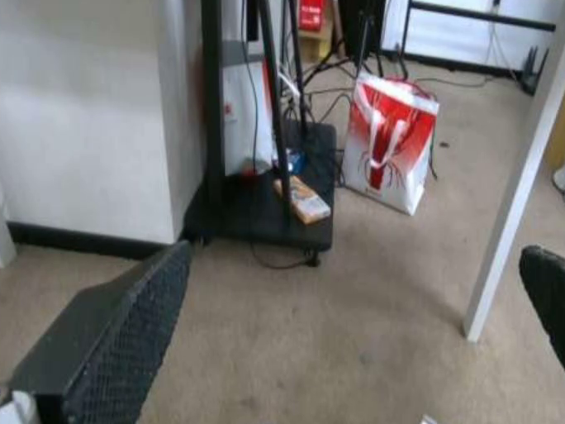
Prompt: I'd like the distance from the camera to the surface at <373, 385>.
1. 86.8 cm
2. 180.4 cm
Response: 1

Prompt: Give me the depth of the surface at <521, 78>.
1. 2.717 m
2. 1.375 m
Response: 1

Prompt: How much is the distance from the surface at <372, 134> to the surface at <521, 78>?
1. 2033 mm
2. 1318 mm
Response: 1

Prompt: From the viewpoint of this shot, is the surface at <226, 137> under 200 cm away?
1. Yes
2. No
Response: 1

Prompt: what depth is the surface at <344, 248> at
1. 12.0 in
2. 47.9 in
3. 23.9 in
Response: 2

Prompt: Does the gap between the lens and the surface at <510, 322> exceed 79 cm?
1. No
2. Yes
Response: 2

